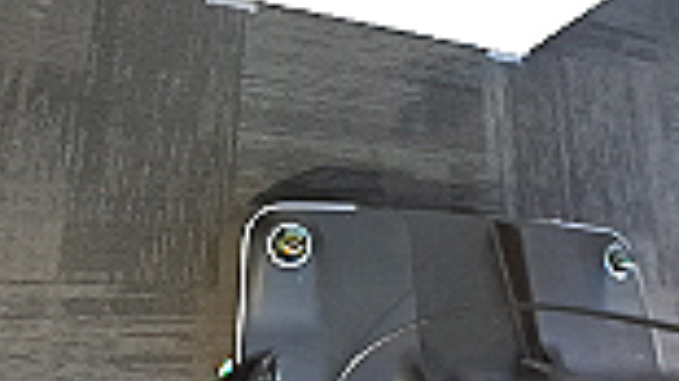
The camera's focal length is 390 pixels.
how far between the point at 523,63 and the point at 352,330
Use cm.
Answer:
91.0
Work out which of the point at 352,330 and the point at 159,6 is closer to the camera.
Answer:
point at 352,330
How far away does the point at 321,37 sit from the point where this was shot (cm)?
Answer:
86.8
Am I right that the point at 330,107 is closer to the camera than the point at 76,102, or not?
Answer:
no
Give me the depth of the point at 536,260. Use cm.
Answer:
60.0
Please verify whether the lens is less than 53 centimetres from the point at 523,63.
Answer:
no
